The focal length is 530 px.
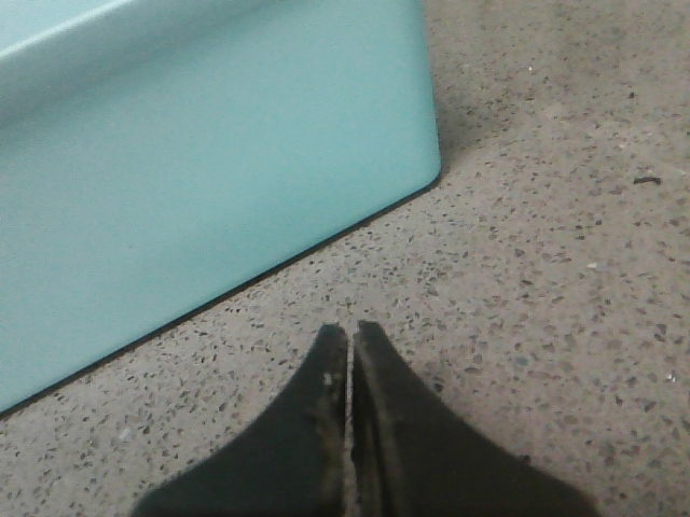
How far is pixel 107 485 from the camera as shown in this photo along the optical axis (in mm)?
153

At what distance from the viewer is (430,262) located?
18.2cm

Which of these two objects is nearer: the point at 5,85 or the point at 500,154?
the point at 5,85

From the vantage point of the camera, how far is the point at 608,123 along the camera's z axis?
210mm

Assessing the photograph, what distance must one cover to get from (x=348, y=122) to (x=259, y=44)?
4.0 centimetres

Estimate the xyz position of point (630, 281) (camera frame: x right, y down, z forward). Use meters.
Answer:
(0.082, 0.013, 0.154)

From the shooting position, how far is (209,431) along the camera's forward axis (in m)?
0.157

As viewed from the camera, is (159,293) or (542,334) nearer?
(542,334)

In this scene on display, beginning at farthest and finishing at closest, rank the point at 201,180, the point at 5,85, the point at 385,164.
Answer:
1. the point at 385,164
2. the point at 201,180
3. the point at 5,85

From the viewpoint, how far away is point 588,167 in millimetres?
195

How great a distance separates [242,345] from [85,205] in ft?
0.214

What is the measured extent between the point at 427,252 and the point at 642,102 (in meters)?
0.110

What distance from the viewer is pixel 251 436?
69 millimetres

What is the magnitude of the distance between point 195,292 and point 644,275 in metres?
0.143

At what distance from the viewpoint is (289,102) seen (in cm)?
16.3

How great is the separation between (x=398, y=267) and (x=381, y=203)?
30 millimetres

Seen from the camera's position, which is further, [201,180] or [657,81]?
[657,81]

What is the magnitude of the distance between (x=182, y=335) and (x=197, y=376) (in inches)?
0.84

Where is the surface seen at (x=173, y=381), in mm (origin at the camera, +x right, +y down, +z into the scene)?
(-56, 47, 175)

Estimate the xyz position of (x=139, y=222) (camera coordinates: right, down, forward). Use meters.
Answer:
(-0.063, -0.004, 0.164)

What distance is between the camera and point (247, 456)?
6.3 centimetres

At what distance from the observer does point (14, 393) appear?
0.587ft

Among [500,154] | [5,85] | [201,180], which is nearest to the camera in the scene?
[5,85]
